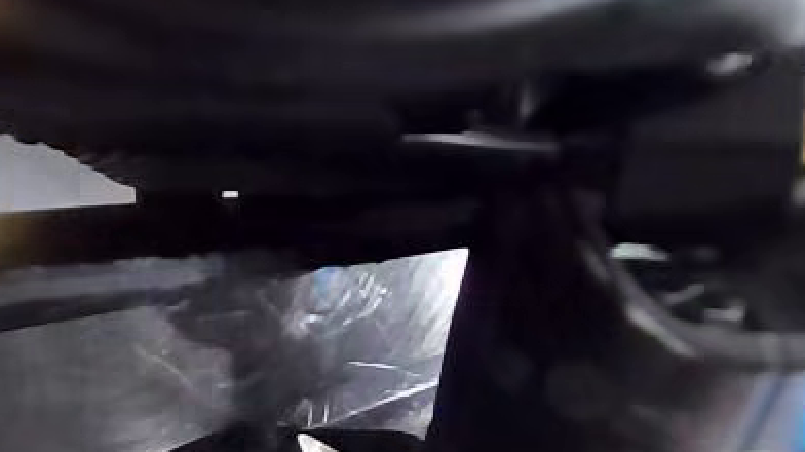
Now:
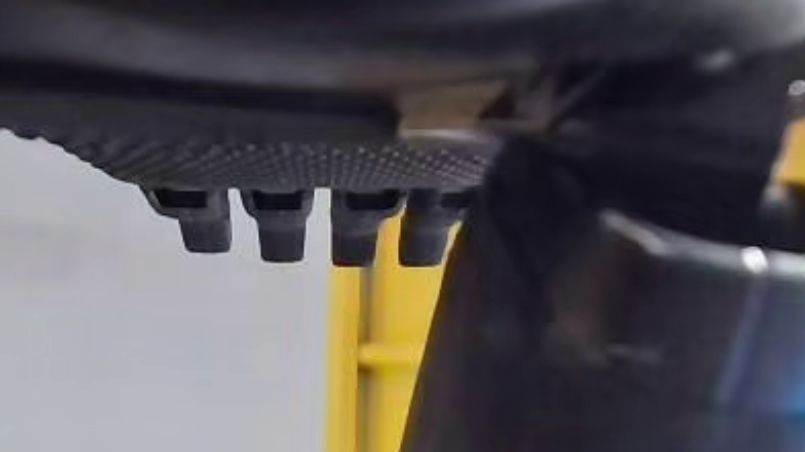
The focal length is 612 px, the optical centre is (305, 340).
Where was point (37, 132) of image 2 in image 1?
on the gripper
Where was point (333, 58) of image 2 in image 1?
on the gripper
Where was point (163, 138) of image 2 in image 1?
on the gripper
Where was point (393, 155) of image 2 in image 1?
on the gripper
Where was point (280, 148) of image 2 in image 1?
on the gripper
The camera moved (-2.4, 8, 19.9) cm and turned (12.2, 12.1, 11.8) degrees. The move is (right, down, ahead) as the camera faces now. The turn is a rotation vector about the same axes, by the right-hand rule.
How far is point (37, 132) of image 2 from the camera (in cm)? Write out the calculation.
In image 1: it moves with the camera, so can't triangulate
Depth ≈ 6.4 cm
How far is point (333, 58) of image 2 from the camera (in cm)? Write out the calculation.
In image 1: it moves with the camera, so can't triangulate
Depth ≈ 4.8 cm
